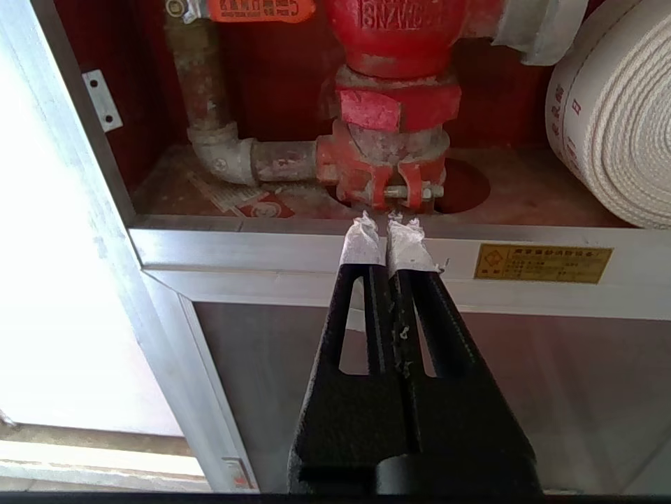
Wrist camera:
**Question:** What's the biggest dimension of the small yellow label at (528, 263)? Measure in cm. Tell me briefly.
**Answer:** Measured end to end, the small yellow label at (528, 263) is approximately 9.3 centimetres.

